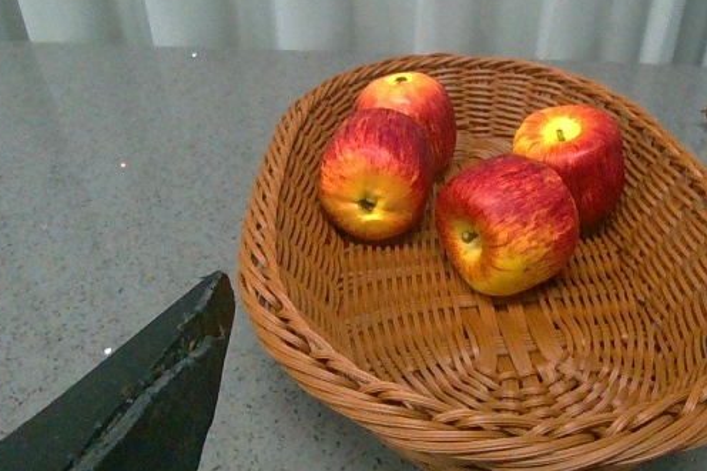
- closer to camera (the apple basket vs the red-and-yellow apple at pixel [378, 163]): The apple basket
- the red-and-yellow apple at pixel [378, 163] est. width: 2.4 inches
